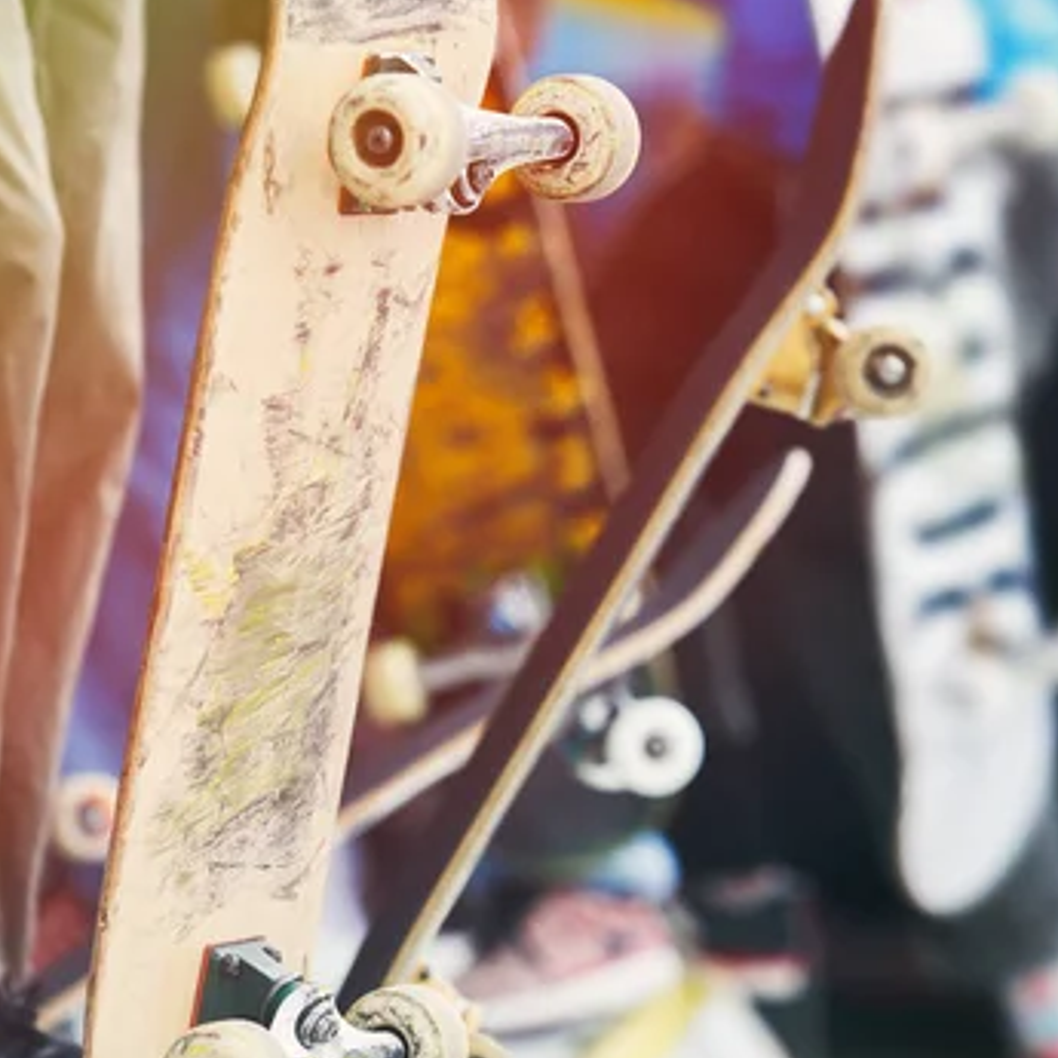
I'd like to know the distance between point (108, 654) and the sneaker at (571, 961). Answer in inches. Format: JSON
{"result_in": 27.7}
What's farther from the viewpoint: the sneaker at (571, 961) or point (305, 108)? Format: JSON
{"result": "sneaker at (571, 961)"}
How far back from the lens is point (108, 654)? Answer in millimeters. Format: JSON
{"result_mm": 2147}
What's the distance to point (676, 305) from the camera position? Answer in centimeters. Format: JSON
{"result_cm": 283.5}
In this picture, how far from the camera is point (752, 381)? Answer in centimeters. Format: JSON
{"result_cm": 184.6}
